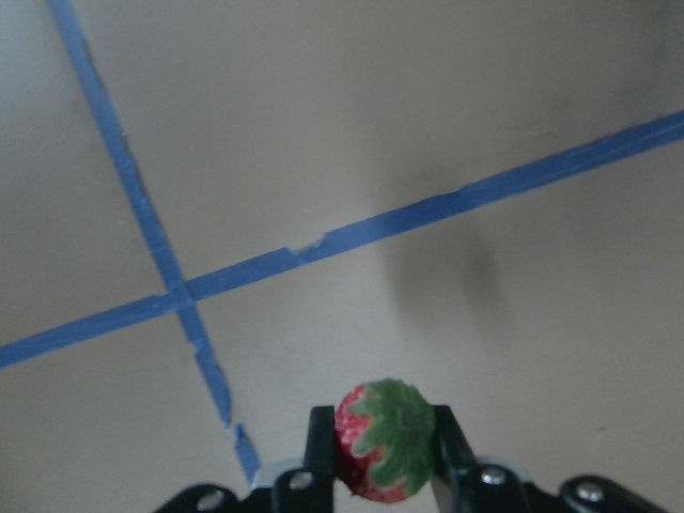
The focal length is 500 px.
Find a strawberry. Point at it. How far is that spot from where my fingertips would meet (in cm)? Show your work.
Where the fingertips would meet: at (381, 436), depth ≈ 16.0 cm
Strawberry: at (383, 417), depth ≈ 13.0 cm
Forward = object depth - fingertip depth = 13.0 - 16.0 = -3.0 cm
Right of the fingertips ≈ -0.2 cm
Down from the fingertips ≈ -1.6 cm
Straight-line distance = sqrt(forward^2 + right^2 + down^2) = sqrt((-3.0)^2 + (-0.2)^2 + (-1.6)^2) = 3.4 cm
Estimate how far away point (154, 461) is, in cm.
23.4
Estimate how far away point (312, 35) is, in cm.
19.1
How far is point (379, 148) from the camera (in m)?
0.195
